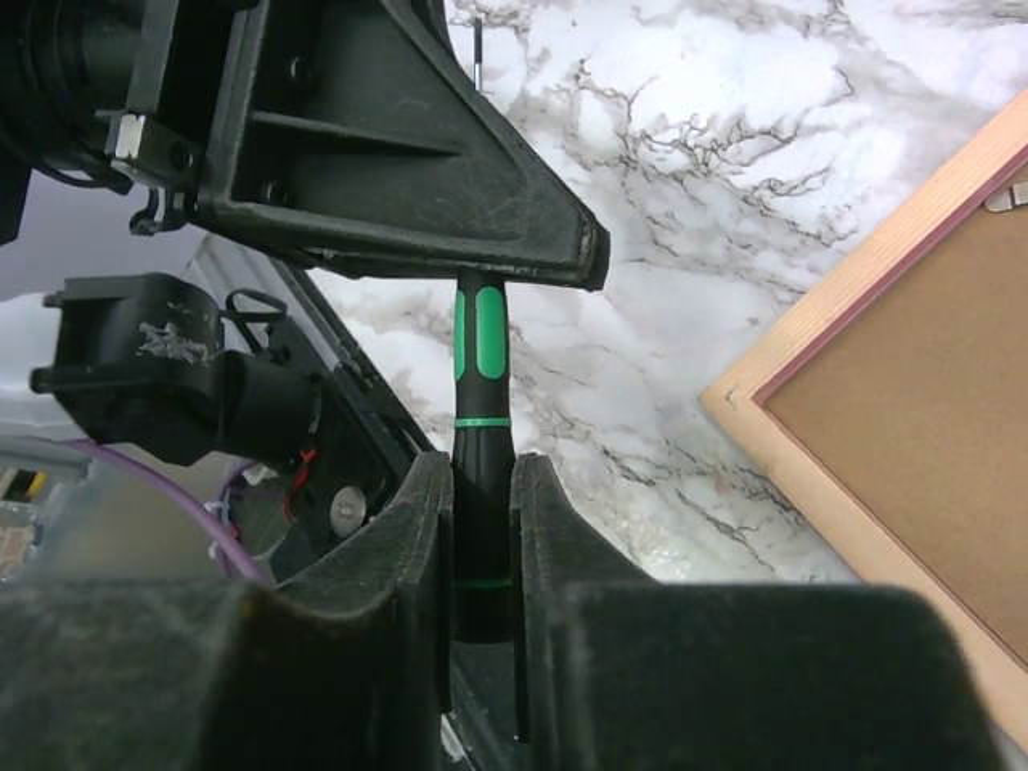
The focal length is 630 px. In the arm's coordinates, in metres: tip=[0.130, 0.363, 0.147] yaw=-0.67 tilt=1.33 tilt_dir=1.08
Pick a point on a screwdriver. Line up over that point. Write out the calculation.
Screwdriver: pixel (484, 442)
Where the gripper would land: (701, 542)
Error right in the image ≈ 0.005 m (as if seen from straight overhead; perspective puts the point's pixel left of the landing spot)
Error up in the image ≈ 0.003 m
Image right, in the arm's axes = (cos(yaw), sin(yaw)) = (cos(-0.67), sin(-0.67)) = (0.784, -0.621)
Image up, in the arm's axes = (-sin(yaw), cos(yaw)) = (0.621, 0.784)
Move = error right × image right + error up × image up = 0.005 × (0.784, -0.621) + 0.003 × (0.621, 0.784) = (0.006, -0.001) m
New position = tip + move = (0.130, 0.363) + (0.006, -0.001) = (0.136, 0.362) m
Length of the move = √(0.006² + (-0.001)²) = 0.006 m
Lined up before the move (within 0.02 m)? 0.006 < 0.02, so yes
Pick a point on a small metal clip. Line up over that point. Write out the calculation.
Small metal clip: pixel (1004, 196)
Where the gripper would land: (701, 542)
Error right in the image ≈ 0.124 m
Error up in the image ≈ 0.098 m
Image right, in the arm's axes = (cos(yaw), sin(yaw)) = (cos(-0.67), sin(-0.67)) = (0.784, -0.621)
Image up, in the arm's axes = (-sin(yaw), cos(yaw)) = (0.621, 0.784)
Move = error right × image right + error up × image up = 0.124 × (0.784, -0.621) + 0.098 × (0.621, 0.784) = (0.158, 0.000) m
New position = tip + move = (0.130, 0.363) + (0.158, 0.000) = (0.288, 0.363) m
Length of the move = √(0.158² + 0.000²) = 0.158 m
Lined up before the move (within 0.02 m)? 0.158 ≥ 0.02, so no
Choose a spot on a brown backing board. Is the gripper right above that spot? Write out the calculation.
Brown backing board: pixel (879, 402)
Where the gripper would land: (701, 542)
Error right in the image ≈ 0.073 m
Error up in the image ≈ 0.038 m
Image right, in the arm's axes = (cos(yaw), sin(yaw)) = (cos(-0.67), sin(-0.67)) = (0.784, -0.621)
Image up, in the arm's axes = (-sin(yaw), cos(yaw)) = (0.621, 0.784)
Move = error right × image right + error up × image up = 0.073 × (0.784, -0.621) + 0.038 × (0.621, 0.784) = (0.081, -0.016) m
New position = tip + move = (0.130, 0.363) + (0.081, -0.016) = (0.211, 0.347) m
Length of the move = √(0.081² + (-0.016)²) = 0.083 m
Lined up (within 0.02 m)? 0.083 ≥ 0.02, so no
